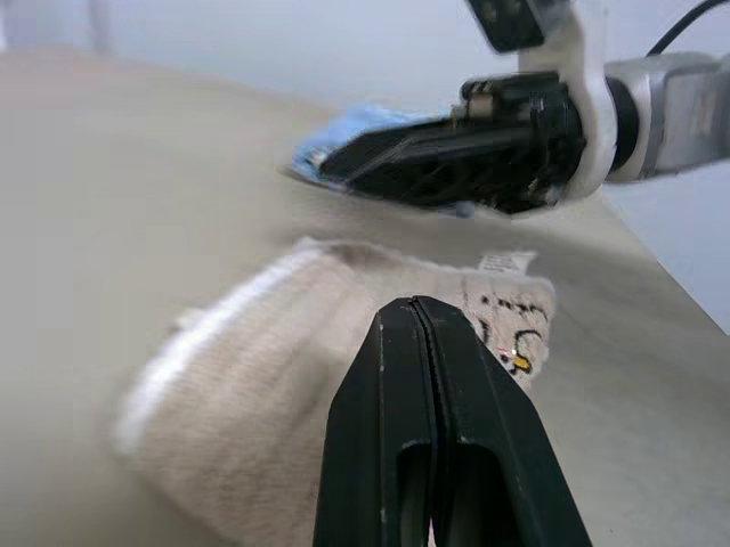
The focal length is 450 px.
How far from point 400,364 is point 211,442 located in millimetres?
90

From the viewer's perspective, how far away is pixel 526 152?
0.19 metres

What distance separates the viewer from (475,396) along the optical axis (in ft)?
0.21

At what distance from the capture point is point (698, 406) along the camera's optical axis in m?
0.22

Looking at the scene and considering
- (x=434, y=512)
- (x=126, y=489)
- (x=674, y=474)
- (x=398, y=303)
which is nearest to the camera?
(x=434, y=512)

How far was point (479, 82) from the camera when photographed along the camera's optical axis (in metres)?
0.20

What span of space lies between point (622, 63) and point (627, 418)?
163mm

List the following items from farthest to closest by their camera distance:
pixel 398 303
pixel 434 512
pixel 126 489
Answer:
1. pixel 126 489
2. pixel 398 303
3. pixel 434 512

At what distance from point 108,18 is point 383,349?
38.34 inches

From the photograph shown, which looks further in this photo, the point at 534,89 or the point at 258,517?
the point at 534,89

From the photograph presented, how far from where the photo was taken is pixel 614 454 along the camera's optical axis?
17.8 cm

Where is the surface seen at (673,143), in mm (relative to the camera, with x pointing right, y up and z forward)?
(145, 63, 210)

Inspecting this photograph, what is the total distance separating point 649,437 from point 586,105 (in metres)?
0.14

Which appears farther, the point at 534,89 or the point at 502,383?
the point at 534,89

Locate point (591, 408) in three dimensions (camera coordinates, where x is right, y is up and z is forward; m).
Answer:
(0.099, -0.059, 0.197)

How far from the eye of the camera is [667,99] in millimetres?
199

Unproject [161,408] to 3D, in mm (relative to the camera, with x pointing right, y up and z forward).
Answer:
(-65, -43, 142)

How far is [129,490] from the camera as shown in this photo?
12.2 cm

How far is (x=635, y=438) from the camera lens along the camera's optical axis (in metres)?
0.19

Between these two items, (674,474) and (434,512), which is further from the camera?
(674,474)

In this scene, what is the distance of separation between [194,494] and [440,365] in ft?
0.29

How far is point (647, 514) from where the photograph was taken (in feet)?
0.52

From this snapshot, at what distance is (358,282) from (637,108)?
14.9cm
